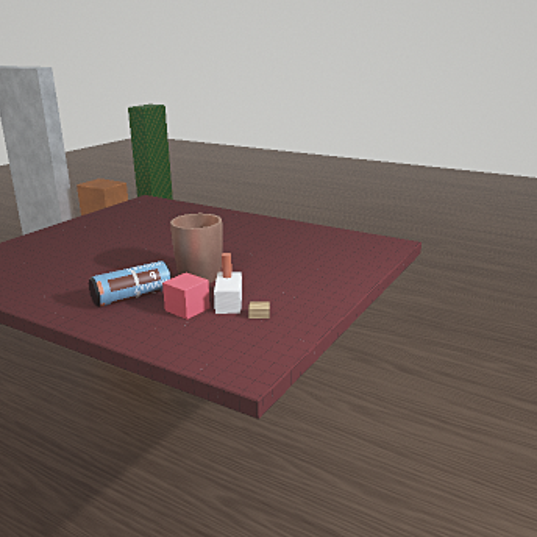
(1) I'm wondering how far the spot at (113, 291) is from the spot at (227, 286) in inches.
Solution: around 7.5 inches
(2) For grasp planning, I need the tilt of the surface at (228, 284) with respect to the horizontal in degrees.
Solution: around 3 degrees
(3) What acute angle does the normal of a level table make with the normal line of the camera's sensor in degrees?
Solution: around 67 degrees
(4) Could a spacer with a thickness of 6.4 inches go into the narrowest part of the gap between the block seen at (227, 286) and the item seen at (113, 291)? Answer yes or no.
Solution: no
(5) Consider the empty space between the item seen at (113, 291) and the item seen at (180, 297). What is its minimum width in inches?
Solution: around 1.6 inches
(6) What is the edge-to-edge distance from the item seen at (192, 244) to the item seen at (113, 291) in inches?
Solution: around 1.1 inches
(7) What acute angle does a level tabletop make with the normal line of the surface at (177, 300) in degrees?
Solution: around 0 degrees
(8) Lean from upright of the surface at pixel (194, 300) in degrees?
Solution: around 0 degrees
